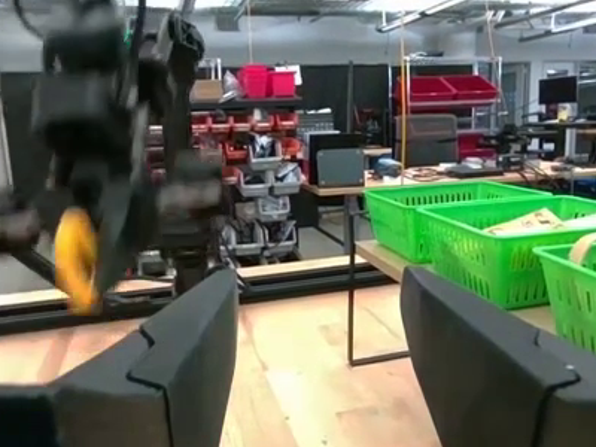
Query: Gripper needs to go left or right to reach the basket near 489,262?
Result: Right, no doubt.
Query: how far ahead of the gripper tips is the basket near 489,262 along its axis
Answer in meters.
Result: Close to 0.199 m.
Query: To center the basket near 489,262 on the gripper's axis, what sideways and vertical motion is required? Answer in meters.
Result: You'd move 0.137 m to the right and 0.098 m down.
